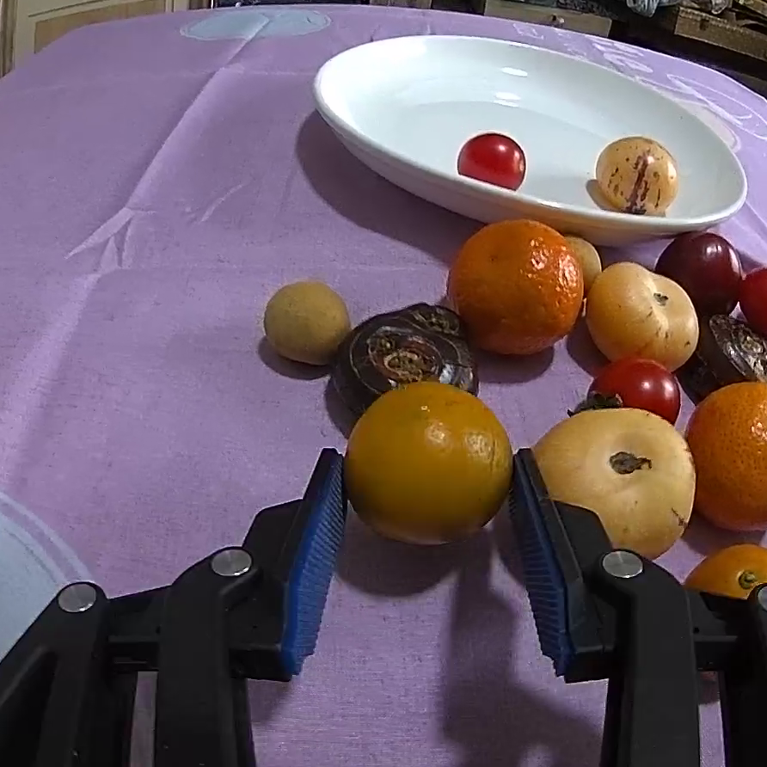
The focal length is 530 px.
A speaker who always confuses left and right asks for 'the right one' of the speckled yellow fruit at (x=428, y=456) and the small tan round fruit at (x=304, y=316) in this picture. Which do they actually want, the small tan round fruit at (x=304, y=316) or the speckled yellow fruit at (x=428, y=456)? The small tan round fruit
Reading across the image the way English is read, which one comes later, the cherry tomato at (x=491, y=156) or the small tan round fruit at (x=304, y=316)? The cherry tomato
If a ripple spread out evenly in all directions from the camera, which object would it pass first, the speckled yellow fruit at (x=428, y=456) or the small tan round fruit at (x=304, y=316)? The speckled yellow fruit
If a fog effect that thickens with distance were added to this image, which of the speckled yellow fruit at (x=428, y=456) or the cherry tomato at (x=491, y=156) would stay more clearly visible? The speckled yellow fruit
